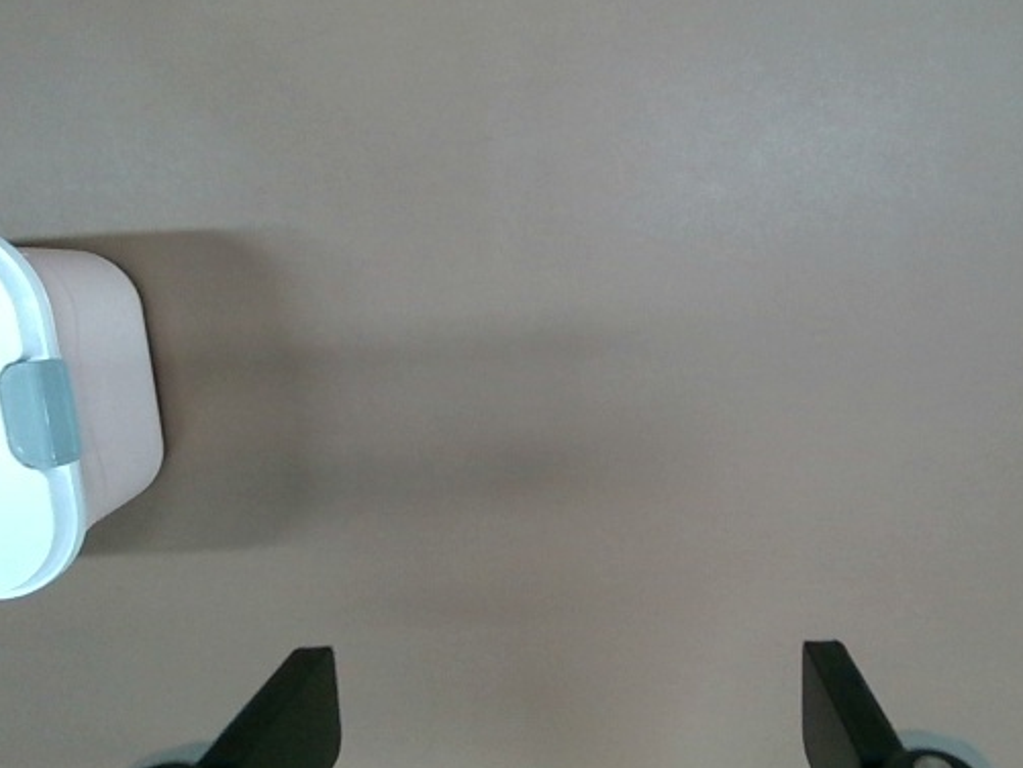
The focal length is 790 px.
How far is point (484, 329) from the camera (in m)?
0.607
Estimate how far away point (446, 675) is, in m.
0.656
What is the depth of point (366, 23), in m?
0.573
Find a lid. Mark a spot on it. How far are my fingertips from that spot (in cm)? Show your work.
Where the fingertips would meet: at (571, 658), depth ≈ 16.4 cm
Lid: at (21, 423), depth ≈ 46.7 cm
Forward = object depth − fingertip depth = 46.7 − 16.4 = 30.3 cm
Right of the fingertips ≈ -34.9 cm
Down from the fingertips ≈ -2.8 cm
Distance = √(forward² + right² + down²) = √(30.3² + (-34.9)² + (-2.8)²) = 46.3 cm
